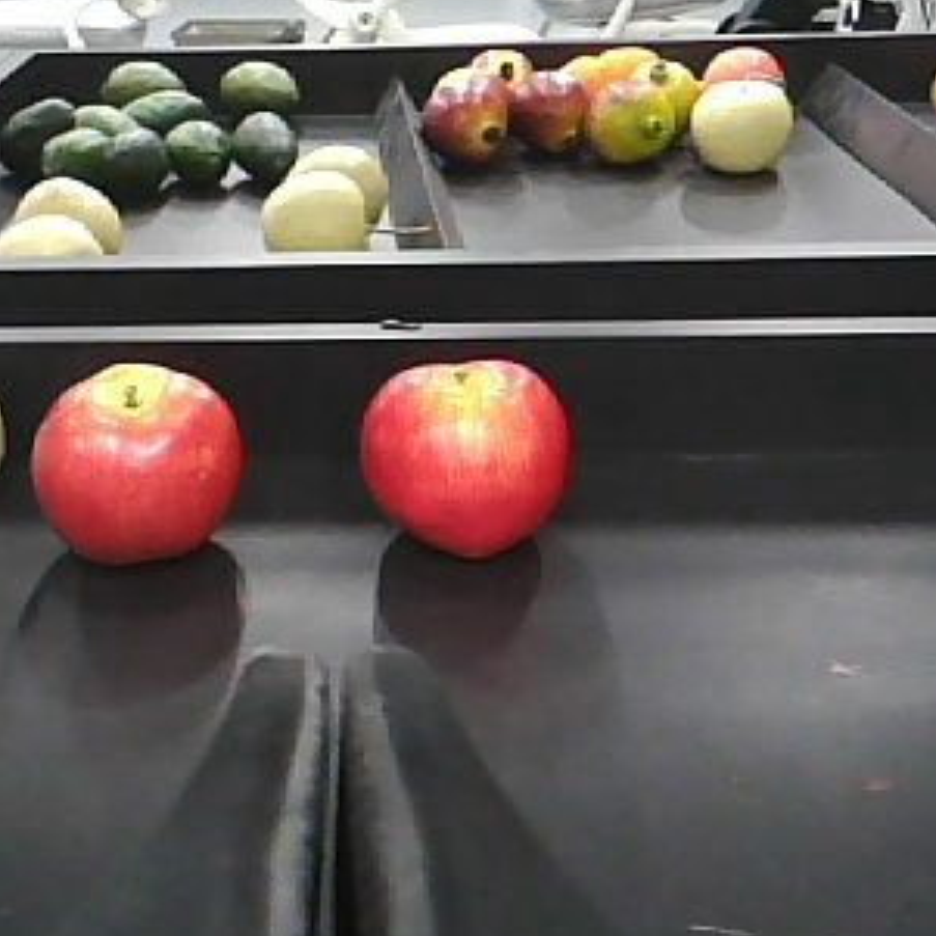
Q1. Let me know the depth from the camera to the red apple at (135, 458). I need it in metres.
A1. ~0.693 metres

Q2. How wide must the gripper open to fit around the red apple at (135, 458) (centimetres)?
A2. ~9.5 centimetres

